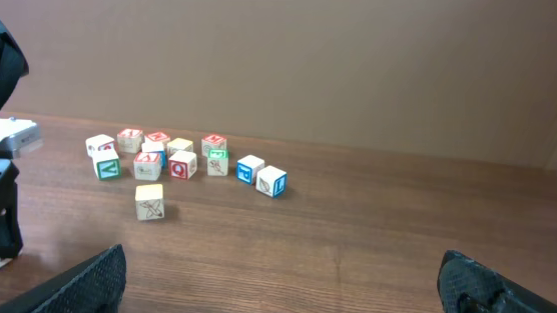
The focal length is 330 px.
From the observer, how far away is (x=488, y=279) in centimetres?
7.4

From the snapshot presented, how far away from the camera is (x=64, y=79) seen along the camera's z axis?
0.609m

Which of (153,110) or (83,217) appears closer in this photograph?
(83,217)

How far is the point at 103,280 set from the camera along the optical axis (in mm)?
84

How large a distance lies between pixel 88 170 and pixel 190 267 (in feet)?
0.833

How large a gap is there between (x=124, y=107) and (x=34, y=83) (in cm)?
17.3

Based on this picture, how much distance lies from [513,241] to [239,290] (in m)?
0.360

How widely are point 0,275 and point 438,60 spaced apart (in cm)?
65.7

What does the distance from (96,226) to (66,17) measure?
406mm

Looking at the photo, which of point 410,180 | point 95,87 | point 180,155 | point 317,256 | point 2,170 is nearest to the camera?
point 2,170

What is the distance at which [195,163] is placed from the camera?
490mm

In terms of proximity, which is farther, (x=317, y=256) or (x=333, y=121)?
(x=333, y=121)

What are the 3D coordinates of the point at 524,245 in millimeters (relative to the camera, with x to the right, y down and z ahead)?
(318, 115, 416)

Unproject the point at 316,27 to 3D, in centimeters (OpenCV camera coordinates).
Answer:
(6.4, -22.0, 54.5)

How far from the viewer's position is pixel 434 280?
1.139 feet

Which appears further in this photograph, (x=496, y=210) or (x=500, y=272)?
(x=496, y=210)

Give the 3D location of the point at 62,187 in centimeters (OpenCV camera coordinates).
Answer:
(-28.5, 4.1, 43.0)

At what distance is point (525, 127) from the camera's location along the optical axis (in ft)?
1.995

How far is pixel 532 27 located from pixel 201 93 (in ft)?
1.913

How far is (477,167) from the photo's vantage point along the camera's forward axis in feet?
2.025

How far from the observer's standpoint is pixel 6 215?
289 millimetres

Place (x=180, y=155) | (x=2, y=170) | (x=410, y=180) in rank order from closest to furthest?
(x=2, y=170) < (x=180, y=155) < (x=410, y=180)

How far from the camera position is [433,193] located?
0.511m
